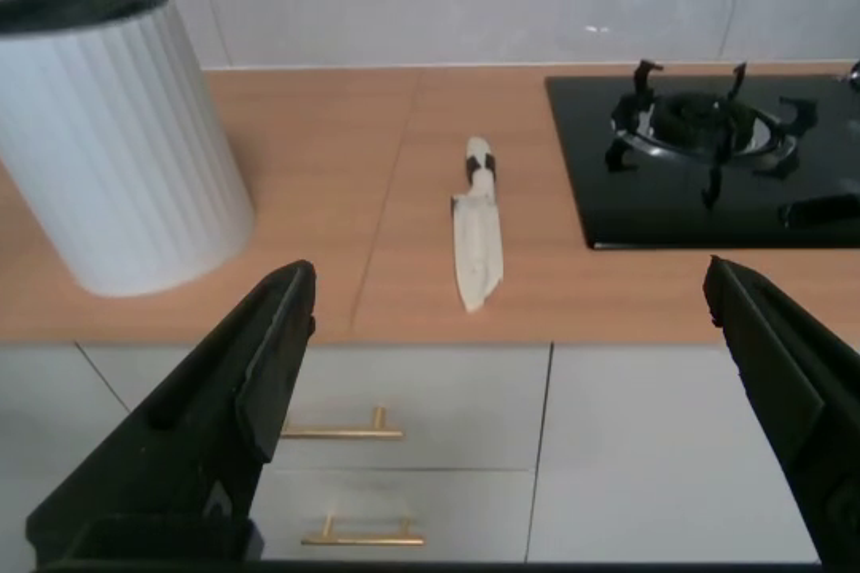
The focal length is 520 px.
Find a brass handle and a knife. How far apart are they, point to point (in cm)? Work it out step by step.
Brass handle: pixel (367, 432), depth ≈ 49.2 cm
Knife: pixel (475, 207), depth ≈ 48.7 cm
Difference in the image plane ≈ 23.5 cm
Depth difference = 49.2 − 48.7 = 0.5 cm
Distance = √(difference in the image plane² + depth difference²) = √(23.5² + 0.5²) = 23.5 cm
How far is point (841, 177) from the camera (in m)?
0.542
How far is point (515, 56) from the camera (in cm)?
81.6
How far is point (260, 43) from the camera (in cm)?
82.9
